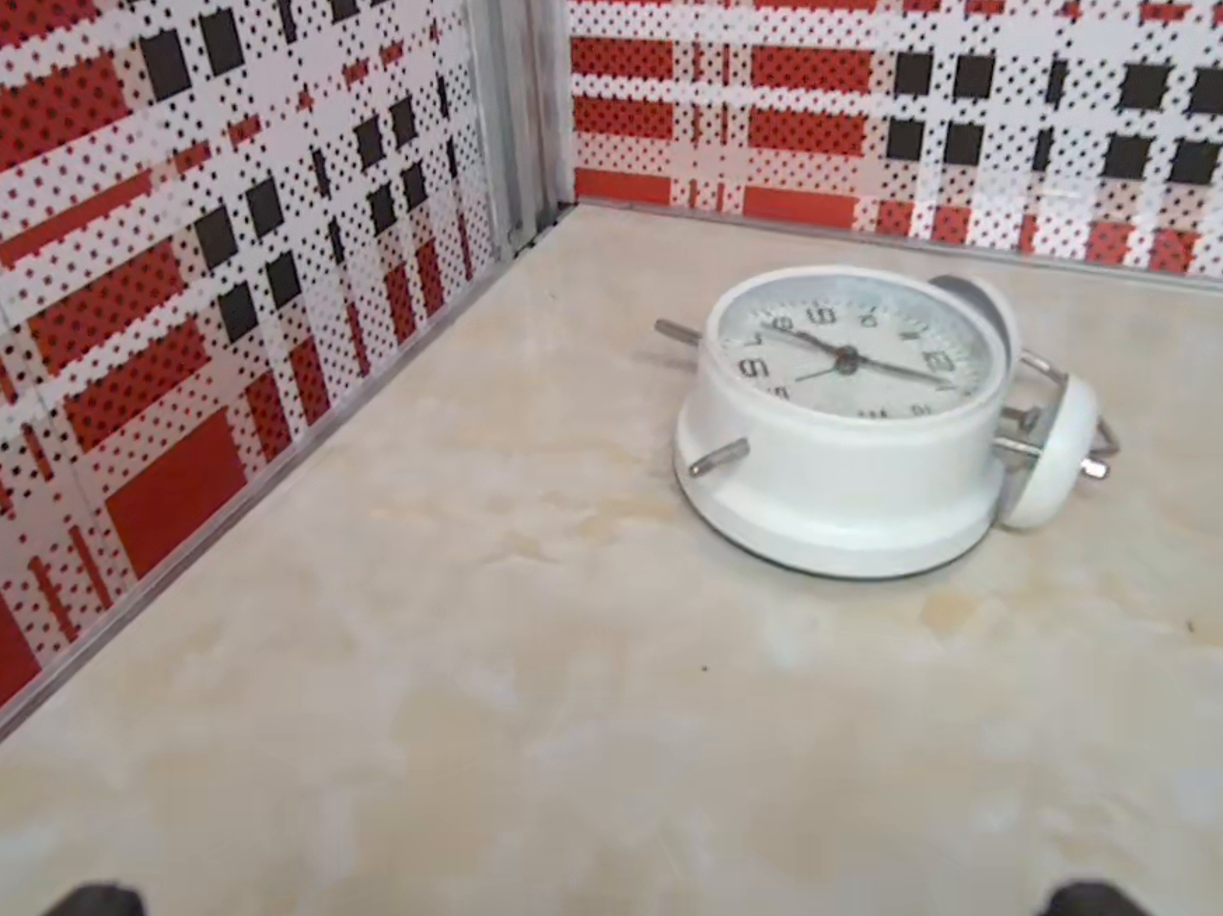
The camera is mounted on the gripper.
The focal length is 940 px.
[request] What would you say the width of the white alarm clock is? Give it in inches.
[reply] Approximately 5.2 inches.
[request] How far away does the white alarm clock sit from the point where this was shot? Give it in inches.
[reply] Approximately 12.1 inches.
